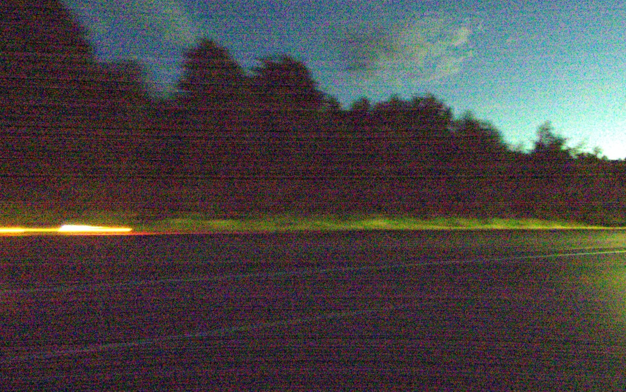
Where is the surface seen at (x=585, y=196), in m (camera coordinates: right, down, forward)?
(42.29, 0.02, 59.54)

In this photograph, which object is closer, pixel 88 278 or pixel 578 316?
pixel 578 316

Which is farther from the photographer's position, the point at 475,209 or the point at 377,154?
the point at 475,209

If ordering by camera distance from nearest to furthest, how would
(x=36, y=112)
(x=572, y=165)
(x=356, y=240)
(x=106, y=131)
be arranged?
(x=356, y=240)
(x=36, y=112)
(x=106, y=131)
(x=572, y=165)

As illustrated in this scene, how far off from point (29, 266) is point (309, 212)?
95.4 ft

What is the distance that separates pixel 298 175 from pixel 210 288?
28.7 metres

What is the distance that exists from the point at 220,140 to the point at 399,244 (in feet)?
71.3

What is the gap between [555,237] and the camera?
1678 centimetres

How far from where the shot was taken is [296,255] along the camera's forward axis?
35.1 feet

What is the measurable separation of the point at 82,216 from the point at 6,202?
4.61m

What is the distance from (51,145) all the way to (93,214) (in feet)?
16.6

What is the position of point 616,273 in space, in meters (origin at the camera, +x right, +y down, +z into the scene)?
(8.02, 1.96, 10.05)

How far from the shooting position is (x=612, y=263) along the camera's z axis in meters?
12.3

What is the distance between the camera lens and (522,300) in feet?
22.1

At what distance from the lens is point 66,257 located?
825cm

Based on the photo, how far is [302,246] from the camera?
10.9m

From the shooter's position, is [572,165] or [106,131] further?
[572,165]

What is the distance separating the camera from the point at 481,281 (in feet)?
28.1

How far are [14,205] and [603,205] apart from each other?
248 feet

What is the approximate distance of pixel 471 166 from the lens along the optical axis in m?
44.6

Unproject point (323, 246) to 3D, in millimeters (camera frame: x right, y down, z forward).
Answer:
(298, 1407, 11242)

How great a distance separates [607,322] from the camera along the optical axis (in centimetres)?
541

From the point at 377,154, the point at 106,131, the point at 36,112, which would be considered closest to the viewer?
the point at 36,112
